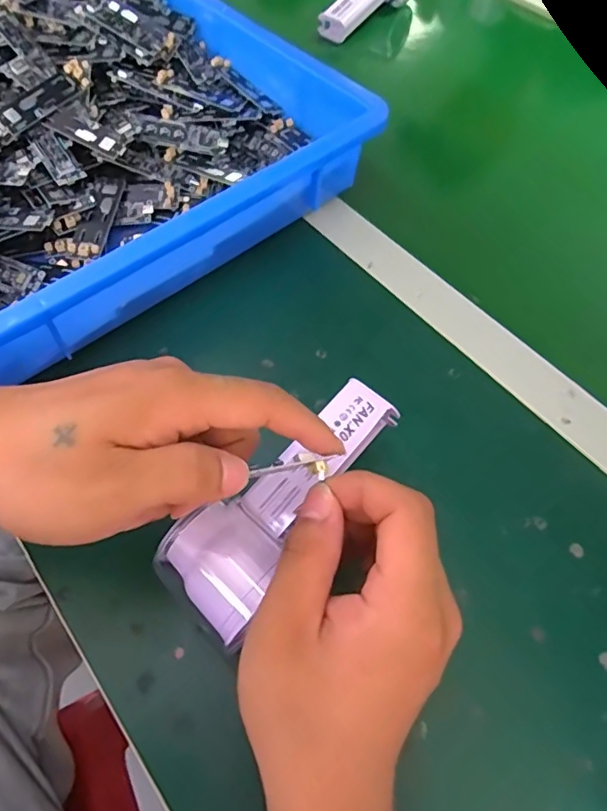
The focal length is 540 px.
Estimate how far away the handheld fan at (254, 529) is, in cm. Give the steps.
Edge pixels: (355, 378), (190, 614)
Physical span ~ 15.5 cm
Span in pixels = sqrt((355 - 190)**2 + (614 - 378)**2) = 288 px
Depth = focal length * physical span / span in pixels = 540 * 15.5 / 288 = 29.1 cm
